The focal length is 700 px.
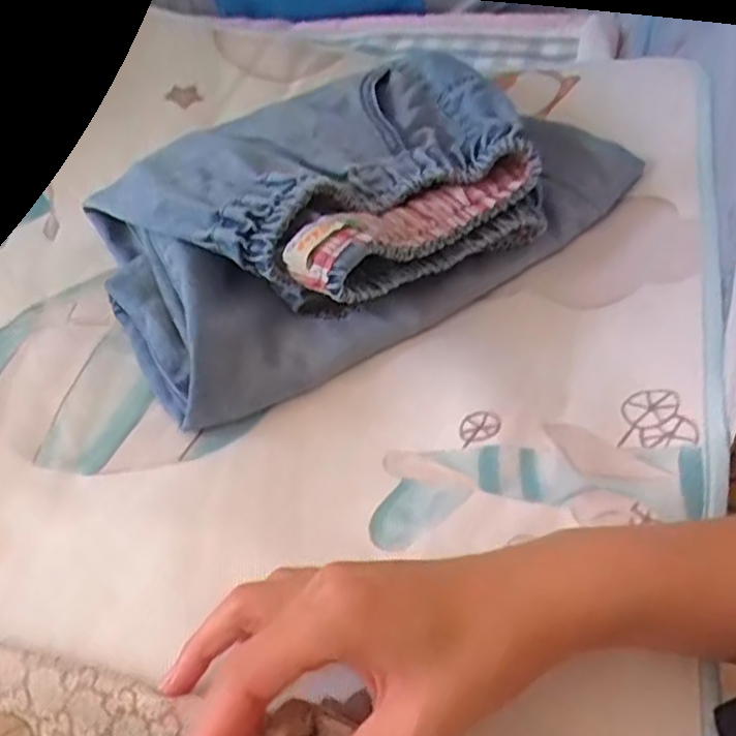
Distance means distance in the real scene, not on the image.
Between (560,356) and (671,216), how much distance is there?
119 mm

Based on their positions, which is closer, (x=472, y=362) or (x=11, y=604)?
(x=11, y=604)

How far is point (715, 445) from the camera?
313mm

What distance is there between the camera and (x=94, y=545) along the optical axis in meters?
0.318

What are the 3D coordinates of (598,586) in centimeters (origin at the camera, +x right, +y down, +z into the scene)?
(7.9, 7.5, 24.0)

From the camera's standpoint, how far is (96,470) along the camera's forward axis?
1.155ft

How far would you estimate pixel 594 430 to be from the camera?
0.338 m

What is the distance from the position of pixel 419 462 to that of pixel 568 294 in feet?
0.457

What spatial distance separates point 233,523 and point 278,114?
27.7 cm

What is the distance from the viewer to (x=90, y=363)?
0.398m

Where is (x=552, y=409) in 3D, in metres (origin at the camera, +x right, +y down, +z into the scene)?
(0.091, 0.021, 0.347)

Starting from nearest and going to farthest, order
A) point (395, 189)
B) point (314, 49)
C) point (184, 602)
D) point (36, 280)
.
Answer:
1. point (184, 602)
2. point (395, 189)
3. point (36, 280)
4. point (314, 49)

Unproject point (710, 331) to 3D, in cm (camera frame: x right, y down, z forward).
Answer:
(16.4, -1.8, 33.5)

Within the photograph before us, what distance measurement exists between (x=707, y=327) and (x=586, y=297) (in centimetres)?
7.8

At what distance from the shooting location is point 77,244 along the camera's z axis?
47.0 cm

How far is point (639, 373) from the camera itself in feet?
1.157

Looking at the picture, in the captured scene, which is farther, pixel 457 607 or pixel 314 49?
pixel 314 49

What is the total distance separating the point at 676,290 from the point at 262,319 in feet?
0.725

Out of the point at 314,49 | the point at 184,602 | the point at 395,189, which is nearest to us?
the point at 184,602

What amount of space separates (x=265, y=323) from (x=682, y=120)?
32.9cm

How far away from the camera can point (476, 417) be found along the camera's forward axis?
1.131 ft

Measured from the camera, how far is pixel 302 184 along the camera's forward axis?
14.81 inches

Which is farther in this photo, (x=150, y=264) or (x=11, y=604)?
(x=150, y=264)
